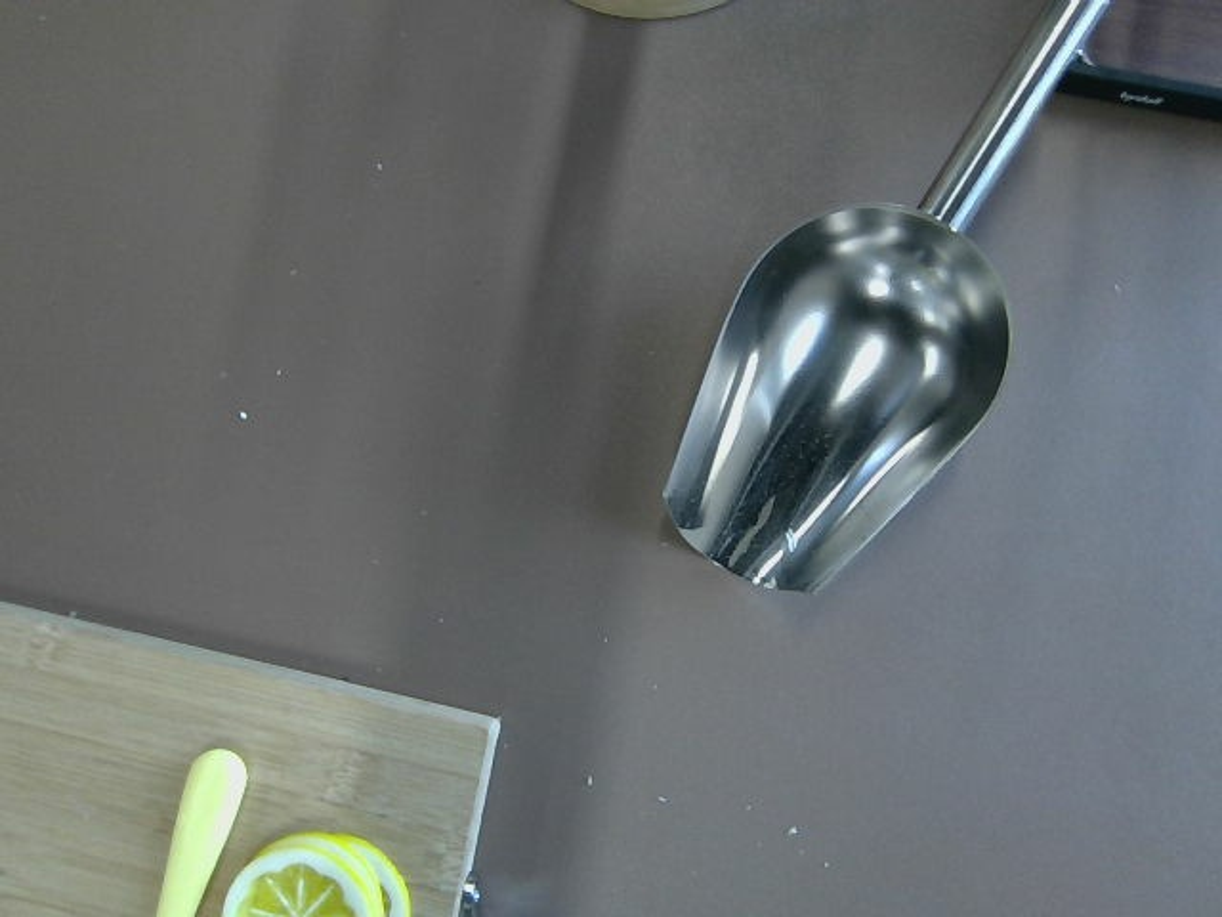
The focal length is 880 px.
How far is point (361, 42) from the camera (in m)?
0.373
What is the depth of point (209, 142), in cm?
37.6
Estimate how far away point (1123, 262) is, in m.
0.342
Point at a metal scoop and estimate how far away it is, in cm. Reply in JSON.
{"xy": [854, 371], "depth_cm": 32.7}
